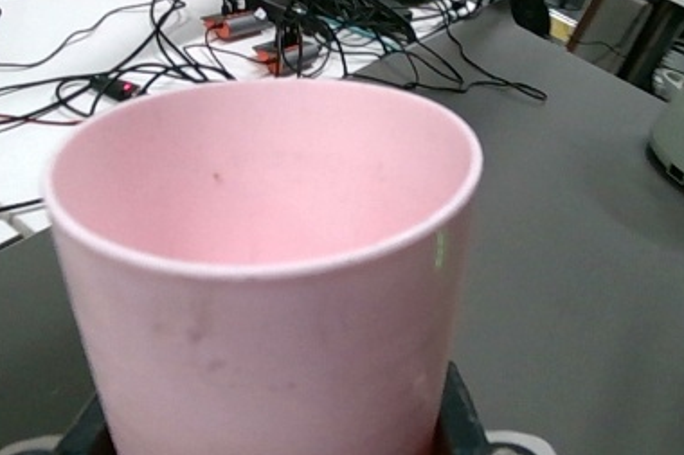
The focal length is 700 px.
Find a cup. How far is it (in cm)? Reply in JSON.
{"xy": [260, 234], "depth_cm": 15.0}
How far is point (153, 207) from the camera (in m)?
0.138
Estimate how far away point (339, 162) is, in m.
0.142
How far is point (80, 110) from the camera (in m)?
0.833
